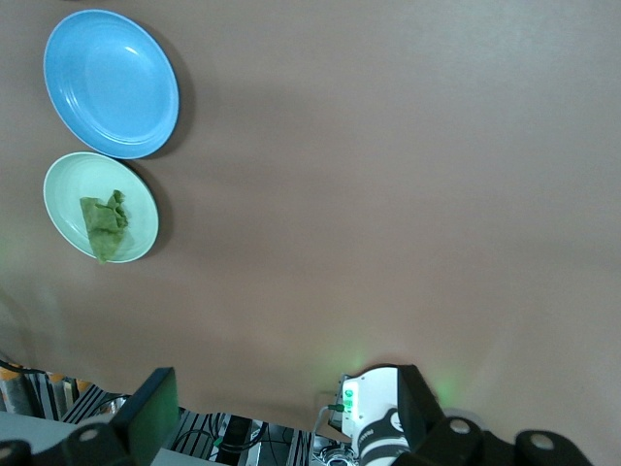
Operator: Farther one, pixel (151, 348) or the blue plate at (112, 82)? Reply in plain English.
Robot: The more distant is pixel (151, 348).
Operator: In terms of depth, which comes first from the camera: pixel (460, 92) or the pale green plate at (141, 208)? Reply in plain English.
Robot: Pixel (460, 92), I think.
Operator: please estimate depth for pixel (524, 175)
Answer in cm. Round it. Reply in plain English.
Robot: It's 53 cm away.
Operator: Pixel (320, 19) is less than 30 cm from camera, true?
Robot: no
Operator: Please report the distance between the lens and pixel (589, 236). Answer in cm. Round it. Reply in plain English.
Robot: Close to 56 cm.
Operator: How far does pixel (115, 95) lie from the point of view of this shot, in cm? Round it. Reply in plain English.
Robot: The camera is 55 cm from pixel (115, 95).
